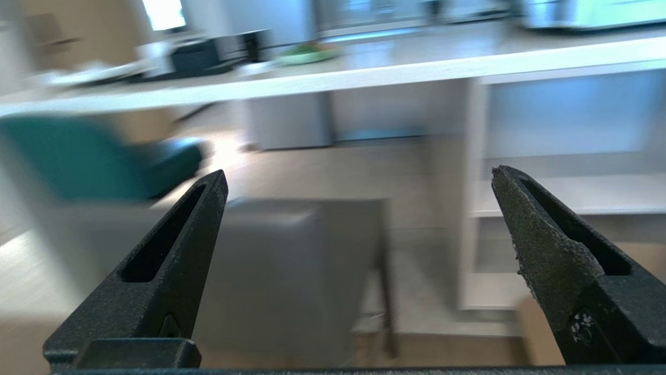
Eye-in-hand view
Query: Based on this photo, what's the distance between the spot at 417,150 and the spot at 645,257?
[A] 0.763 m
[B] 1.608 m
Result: B
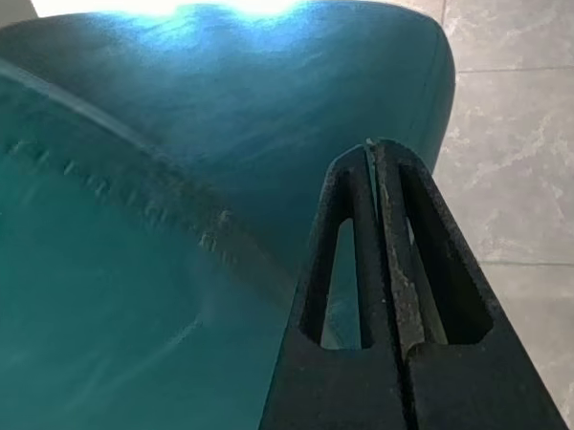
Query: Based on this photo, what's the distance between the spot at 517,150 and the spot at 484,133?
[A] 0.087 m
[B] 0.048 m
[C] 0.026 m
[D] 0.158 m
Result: A
